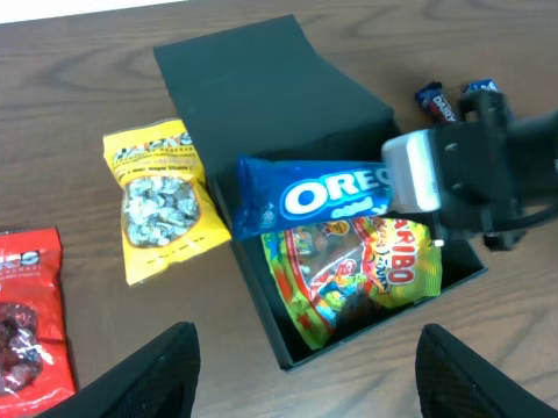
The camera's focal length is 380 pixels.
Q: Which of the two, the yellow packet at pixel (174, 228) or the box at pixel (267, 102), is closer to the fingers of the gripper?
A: yellow packet
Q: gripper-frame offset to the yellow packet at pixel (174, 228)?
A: left by 126 mm, down by 106 mm, forward by 252 mm
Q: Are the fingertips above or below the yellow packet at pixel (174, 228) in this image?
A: below
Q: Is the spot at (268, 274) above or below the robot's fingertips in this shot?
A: above
